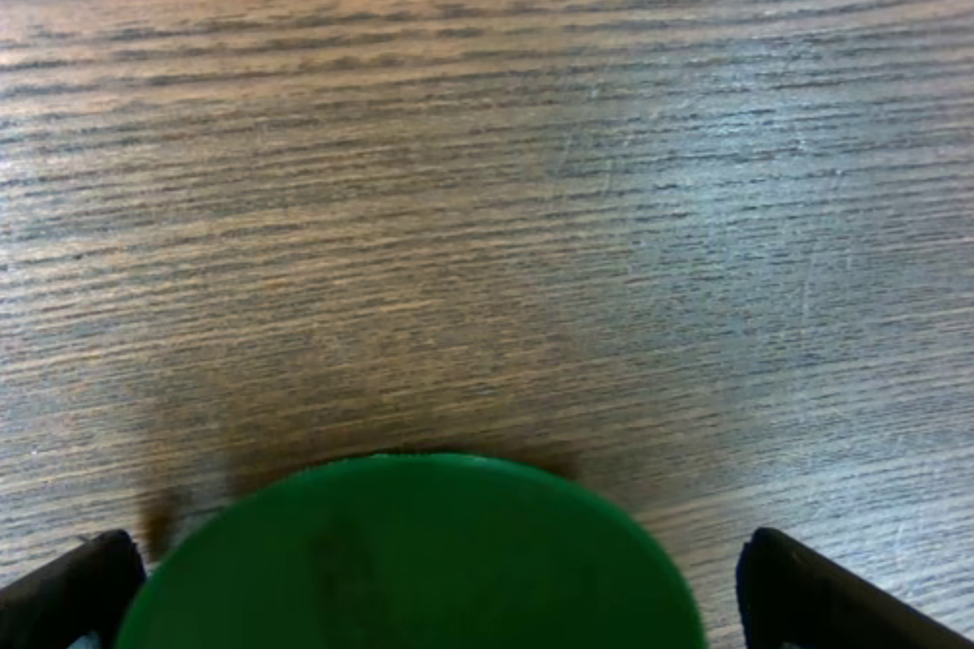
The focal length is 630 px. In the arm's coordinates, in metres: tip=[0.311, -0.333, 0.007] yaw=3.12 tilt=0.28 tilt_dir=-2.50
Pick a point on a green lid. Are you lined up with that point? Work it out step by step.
Green lid: pixel (424, 572)
Going straight down, the gripper lands at: (439, 565)
Error right in the image ≈ -0.003 m
Error up in the image ≈ 0.001 m
Image right, in the arm's axes = (cos(yaw), sin(yaw)) = (cos(3.12), sin(3.12)) = (-1.000, 0.022)
Image up, in the arm's axes = (-sin(yaw), cos(yaw)) = (-0.022, -1.000)
Move = error right × image right + error up × image up = -0.003 × (-1.000, 0.022) + 0.001 × (-0.022, -1.000) = (0.003, -0.001) m
Target = tip + move = (0.311, -0.333) + (0.003, -0.001) = (0.314, -0.334) m
Length of the move = √(0.003² + (-0.001)²) = 0.003 m
Lined up (within 0.02 m)? 0.003 < 0.02, so yes
